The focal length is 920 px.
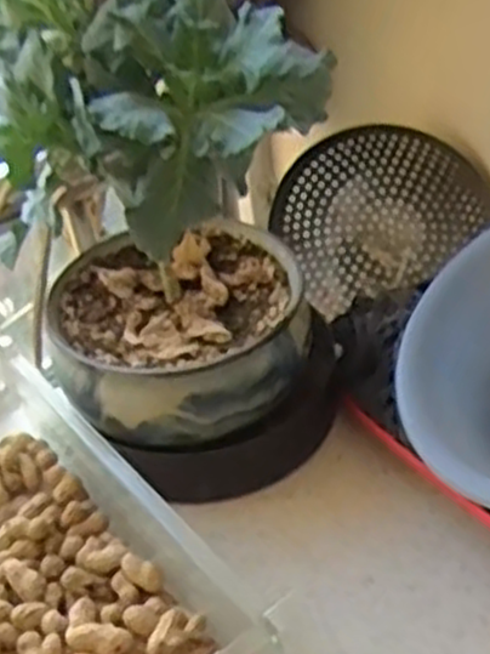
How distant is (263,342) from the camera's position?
2.116ft

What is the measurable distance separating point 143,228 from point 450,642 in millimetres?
323

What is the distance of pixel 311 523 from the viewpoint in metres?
0.653

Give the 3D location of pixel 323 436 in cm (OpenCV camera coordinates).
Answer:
(6.1, 8.6, 72.1)

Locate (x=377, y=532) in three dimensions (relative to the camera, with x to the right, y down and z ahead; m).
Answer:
(0.093, 0.143, 0.640)

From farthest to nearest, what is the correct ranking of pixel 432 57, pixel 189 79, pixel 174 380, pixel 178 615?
pixel 432 57, pixel 174 380, pixel 178 615, pixel 189 79

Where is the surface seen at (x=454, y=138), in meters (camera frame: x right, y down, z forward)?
(0.162, -0.145, 0.716)

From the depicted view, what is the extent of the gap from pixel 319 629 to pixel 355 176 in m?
0.369

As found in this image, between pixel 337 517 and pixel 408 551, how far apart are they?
5.6cm

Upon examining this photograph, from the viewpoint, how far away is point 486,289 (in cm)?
62.7

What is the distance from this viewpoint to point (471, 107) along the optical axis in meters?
0.701

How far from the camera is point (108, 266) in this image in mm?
756

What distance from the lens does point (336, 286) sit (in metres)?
0.806

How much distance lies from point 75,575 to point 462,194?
0.419 meters

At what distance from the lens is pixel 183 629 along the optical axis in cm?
56.6

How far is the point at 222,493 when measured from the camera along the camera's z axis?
0.686 m

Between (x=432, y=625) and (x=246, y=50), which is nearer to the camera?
(x=246, y=50)

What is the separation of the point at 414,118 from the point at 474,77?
56 mm

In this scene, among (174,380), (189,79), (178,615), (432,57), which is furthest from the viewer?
(432,57)

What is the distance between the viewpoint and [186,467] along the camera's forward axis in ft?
2.199

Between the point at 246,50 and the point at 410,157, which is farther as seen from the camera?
the point at 410,157

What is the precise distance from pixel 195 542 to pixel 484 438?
0.658 feet

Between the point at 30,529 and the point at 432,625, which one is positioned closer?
the point at 432,625
